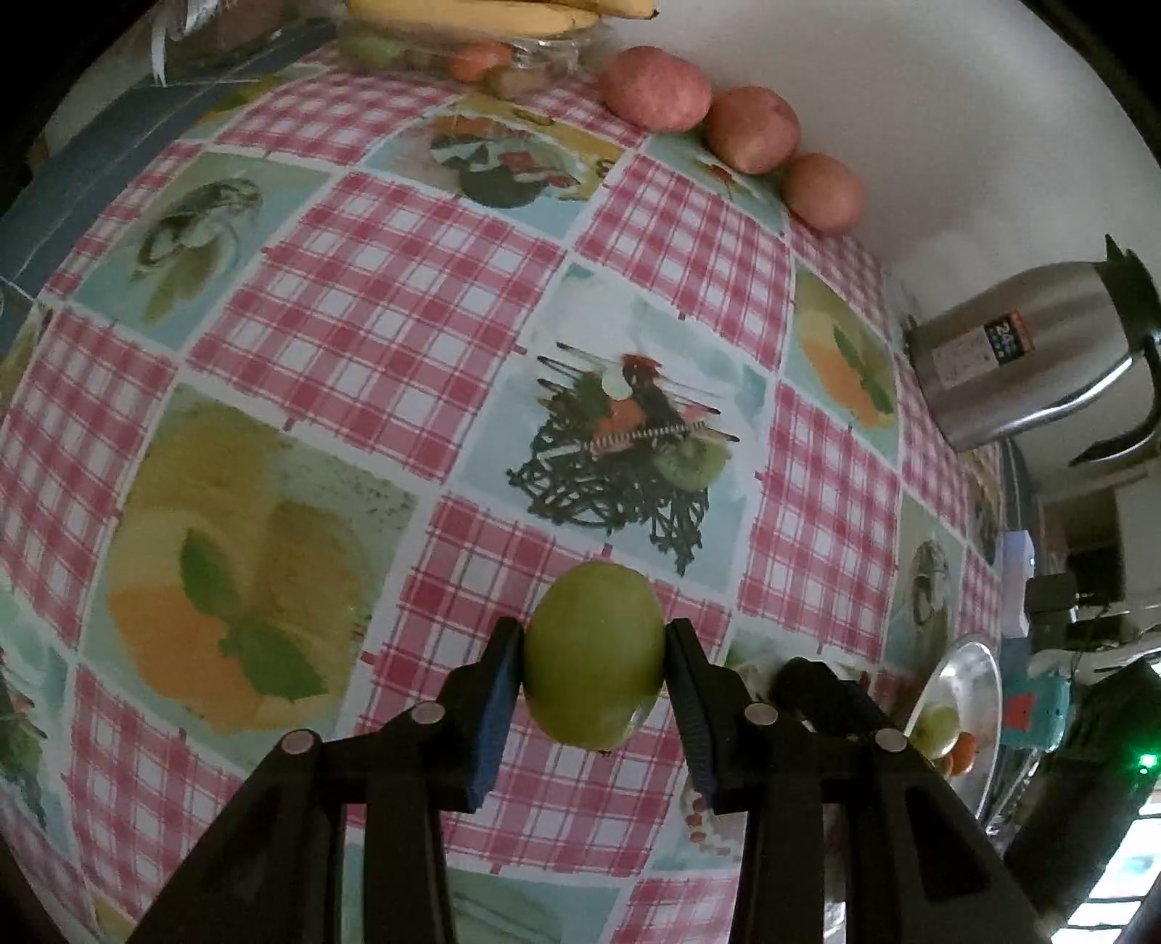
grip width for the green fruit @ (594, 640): 35 mm
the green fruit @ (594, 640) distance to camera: 104 mm
